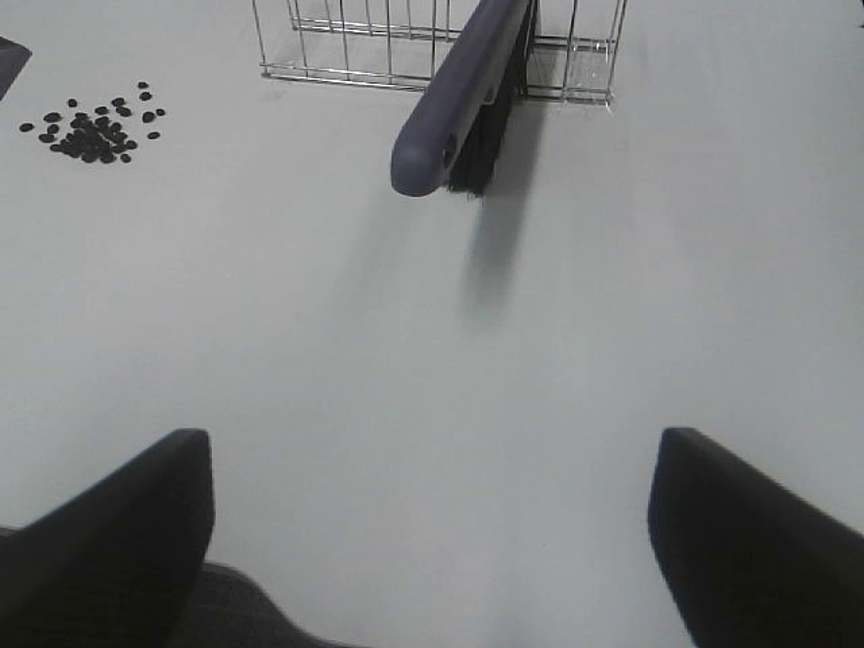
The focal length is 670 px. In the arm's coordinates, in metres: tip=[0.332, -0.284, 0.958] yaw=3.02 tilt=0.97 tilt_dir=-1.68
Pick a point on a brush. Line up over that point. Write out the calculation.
Brush: pixel (466, 88)
Going straight down, the gripper lands: below the image
Offset right in the image ≈ 0.020 m
Offset up in the image ≈ 0.254 m
Image right, in the arm's axes = (cos(yaw), sin(yaw)) = (cos(3.02), sin(3.02)) = (-0.993, 0.121)
Image up, in the arm's axes = (-sin(yaw), cos(yaw)) = (-0.121, -0.993)
Move = offset right × image right + offset up × image up = 0.020 × (-0.993, 0.121) + 0.254 × (-0.121, -0.993) = (-0.051, -0.250) m
Target = tip + move = (0.332, -0.284) + (-0.051, -0.250) = (0.281, -0.534) m
Distance to move = √((-0.051)² + (-0.250)²) = 0.255 m
Lined up before moving (within 0.02 m)? 0.255 ≥ 0.02, so no
